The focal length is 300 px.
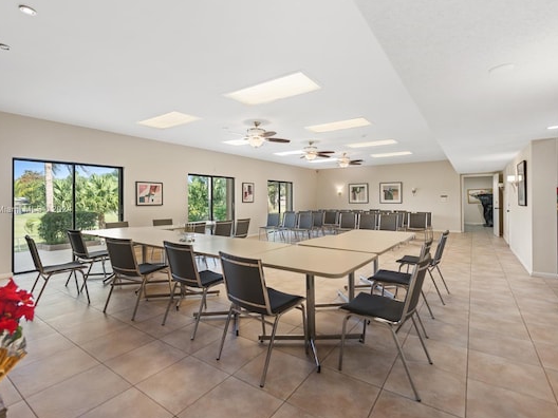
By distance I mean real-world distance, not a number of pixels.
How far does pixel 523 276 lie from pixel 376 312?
4.17 metres

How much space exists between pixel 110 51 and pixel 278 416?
334 centimetres

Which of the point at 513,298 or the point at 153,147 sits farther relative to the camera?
the point at 153,147

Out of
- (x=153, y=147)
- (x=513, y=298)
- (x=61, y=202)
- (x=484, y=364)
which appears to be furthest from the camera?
(x=153, y=147)

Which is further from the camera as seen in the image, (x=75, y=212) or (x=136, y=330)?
(x=75, y=212)

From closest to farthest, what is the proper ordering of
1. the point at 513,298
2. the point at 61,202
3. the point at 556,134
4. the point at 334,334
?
the point at 334,334
the point at 513,298
the point at 556,134
the point at 61,202

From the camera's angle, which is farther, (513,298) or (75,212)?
(75,212)

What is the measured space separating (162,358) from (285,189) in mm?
9835

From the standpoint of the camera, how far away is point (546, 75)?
7.96ft

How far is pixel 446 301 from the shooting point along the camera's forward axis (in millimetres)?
3627

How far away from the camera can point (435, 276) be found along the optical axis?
15.9 ft

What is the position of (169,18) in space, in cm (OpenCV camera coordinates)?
(-85, -149, 230)

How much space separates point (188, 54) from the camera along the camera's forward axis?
286 cm

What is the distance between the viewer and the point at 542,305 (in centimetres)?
347

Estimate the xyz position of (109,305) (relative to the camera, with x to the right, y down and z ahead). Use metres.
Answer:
(-2.05, 1.17, 3.53)

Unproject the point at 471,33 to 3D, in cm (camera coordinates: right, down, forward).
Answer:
(118, -108, 184)

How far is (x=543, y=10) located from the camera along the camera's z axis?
5.30 ft

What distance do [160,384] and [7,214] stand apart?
4630mm

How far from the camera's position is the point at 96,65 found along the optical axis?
10.2 ft

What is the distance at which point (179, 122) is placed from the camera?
5.57 meters

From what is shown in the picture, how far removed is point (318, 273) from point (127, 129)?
5359mm

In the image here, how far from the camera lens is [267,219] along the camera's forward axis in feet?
30.7

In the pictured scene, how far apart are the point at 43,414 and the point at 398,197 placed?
11850 mm
